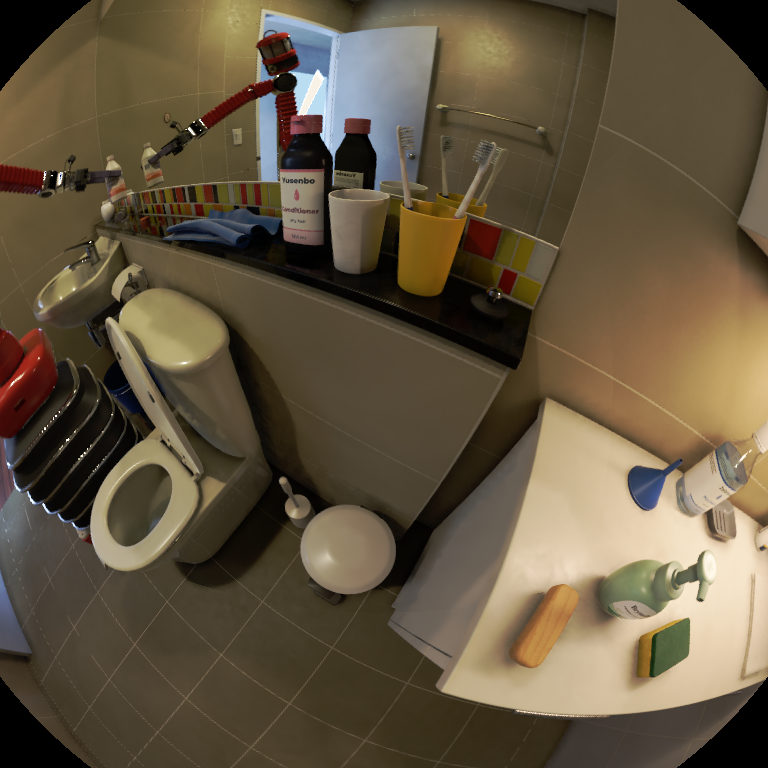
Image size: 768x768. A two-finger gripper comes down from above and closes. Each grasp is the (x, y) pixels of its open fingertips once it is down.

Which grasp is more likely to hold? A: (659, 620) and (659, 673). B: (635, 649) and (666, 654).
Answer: A

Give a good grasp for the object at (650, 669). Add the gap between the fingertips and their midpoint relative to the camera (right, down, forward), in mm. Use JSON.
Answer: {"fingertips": [[637, 683], [648, 625]], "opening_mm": 84, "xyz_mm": [327, 340, 136]}

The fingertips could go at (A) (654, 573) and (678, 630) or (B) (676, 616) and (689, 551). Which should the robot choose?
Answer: B

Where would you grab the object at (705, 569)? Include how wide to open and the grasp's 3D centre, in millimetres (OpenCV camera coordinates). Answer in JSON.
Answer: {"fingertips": [[672, 573], [695, 592]], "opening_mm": 55, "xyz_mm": [285, 189, 118]}

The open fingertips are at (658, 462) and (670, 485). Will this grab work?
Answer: Yes

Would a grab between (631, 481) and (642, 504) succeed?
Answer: No

